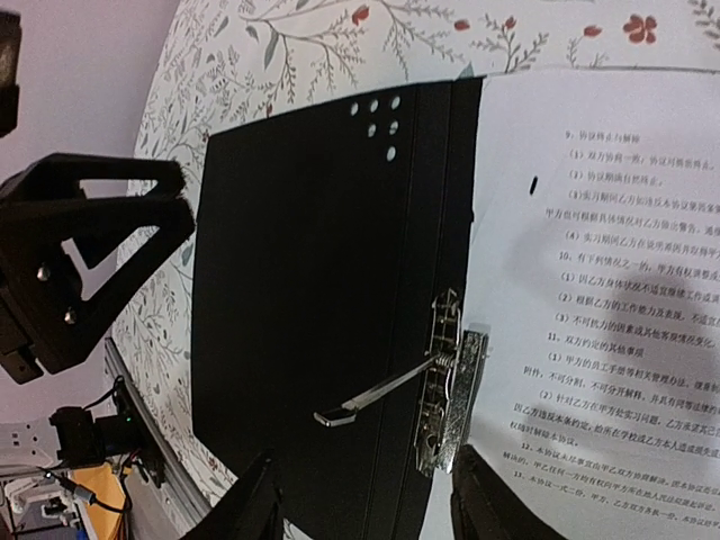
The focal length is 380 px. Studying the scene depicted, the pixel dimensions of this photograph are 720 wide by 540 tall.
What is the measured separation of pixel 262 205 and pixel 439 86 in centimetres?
15.2

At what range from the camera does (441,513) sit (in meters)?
0.17

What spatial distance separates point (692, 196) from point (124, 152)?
0.69 m

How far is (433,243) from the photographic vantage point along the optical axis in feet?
0.60

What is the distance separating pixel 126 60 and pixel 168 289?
1.316ft

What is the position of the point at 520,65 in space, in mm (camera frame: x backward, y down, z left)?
(-153, -95, -74)

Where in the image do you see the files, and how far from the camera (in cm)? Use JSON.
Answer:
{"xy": [608, 281], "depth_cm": 13.1}

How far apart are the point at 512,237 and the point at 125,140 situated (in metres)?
0.61

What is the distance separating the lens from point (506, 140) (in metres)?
0.16

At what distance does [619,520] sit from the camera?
116 millimetres

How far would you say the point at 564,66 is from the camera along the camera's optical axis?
13.9 cm

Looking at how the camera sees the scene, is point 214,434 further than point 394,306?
Yes

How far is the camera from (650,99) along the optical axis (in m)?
0.12

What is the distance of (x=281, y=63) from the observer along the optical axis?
26.7 centimetres

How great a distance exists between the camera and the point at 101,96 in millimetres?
468

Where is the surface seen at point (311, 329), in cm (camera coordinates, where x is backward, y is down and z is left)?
(-23.6, 3.8, 3.2)

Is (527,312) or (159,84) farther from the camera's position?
(159,84)

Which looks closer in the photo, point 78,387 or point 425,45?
point 425,45
